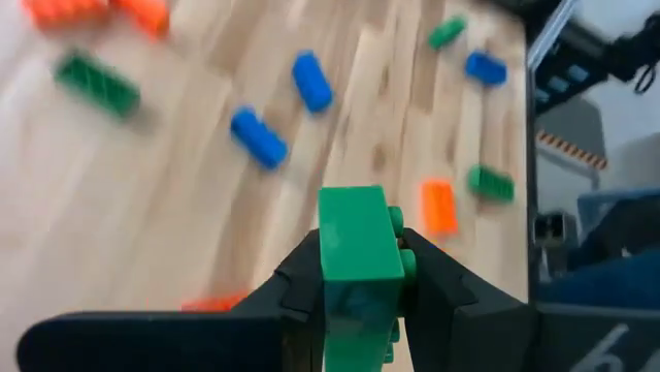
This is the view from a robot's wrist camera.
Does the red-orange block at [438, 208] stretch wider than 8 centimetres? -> no
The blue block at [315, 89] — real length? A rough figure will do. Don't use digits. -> seven centimetres
